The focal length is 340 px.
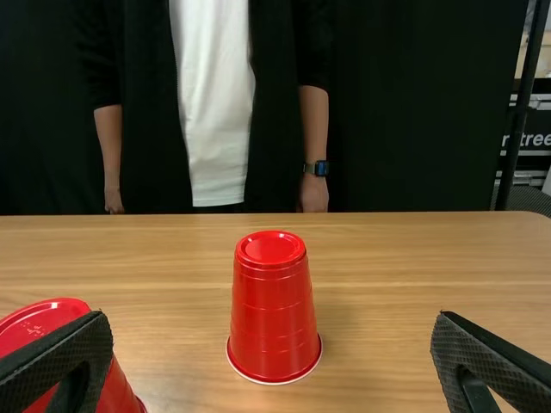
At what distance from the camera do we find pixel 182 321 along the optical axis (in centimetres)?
37.5

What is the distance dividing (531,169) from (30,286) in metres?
2.44

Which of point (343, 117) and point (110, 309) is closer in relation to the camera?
point (110, 309)

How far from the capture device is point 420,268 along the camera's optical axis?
17.87 inches

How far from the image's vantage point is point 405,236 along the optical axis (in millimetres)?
543

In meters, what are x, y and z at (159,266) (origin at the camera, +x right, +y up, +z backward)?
(-0.160, -0.085, -0.485)

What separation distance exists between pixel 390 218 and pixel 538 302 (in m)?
0.26

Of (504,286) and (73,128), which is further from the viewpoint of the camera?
(73,128)

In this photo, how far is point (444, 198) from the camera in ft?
2.31

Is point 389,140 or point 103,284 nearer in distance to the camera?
point 103,284

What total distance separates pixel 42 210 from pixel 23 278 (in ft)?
1.30

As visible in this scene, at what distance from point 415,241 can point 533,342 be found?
0.703ft

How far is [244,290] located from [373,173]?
0.50m

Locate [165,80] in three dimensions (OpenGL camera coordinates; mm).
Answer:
(-195, 239, -621)

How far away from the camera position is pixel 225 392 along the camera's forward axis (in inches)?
11.40

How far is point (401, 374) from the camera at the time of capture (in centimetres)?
29.9

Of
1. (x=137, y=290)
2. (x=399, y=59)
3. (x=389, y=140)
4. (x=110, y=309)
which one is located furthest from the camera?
(x=389, y=140)

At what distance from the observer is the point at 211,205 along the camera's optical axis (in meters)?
0.72

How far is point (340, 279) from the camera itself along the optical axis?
1.440ft

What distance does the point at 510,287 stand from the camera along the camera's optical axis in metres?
0.41

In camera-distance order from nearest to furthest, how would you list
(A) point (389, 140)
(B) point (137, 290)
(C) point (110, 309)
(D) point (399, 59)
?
1. (C) point (110, 309)
2. (B) point (137, 290)
3. (D) point (399, 59)
4. (A) point (389, 140)

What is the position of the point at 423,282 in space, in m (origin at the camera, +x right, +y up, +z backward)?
(0.196, -0.095, -0.425)

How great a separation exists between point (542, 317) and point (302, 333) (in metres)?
0.28
